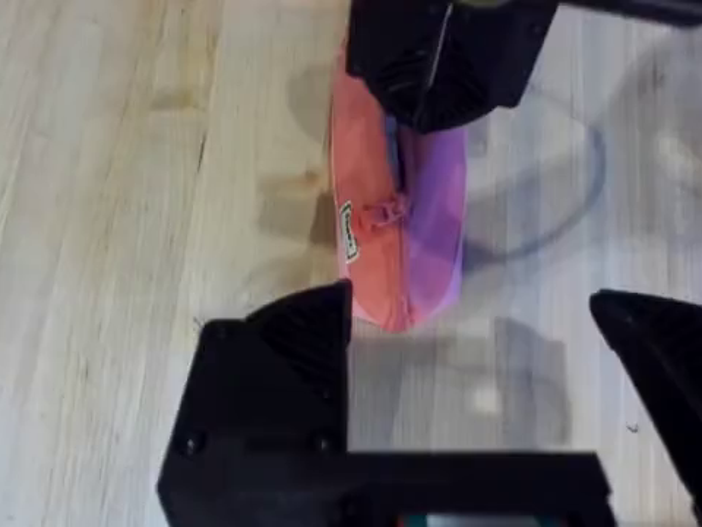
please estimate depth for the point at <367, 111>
It's about 0.315 m away.
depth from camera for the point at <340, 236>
Estimated at 0.344 m.
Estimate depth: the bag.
Roughly 0.286 m from the viewpoint.
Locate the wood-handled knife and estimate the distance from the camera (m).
I can't tell, because I don't see any wood-handled knife.
